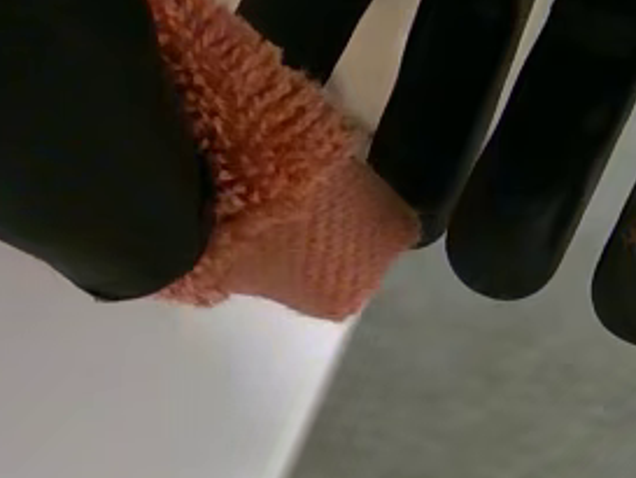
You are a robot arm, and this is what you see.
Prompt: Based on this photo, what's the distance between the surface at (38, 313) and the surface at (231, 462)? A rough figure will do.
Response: around 58 millimetres

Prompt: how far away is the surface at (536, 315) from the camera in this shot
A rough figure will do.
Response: around 821 millimetres

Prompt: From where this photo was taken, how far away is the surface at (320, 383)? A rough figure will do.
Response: around 253 millimetres

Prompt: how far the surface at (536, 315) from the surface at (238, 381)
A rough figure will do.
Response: around 629 millimetres

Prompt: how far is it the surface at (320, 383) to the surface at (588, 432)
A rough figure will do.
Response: around 687 millimetres

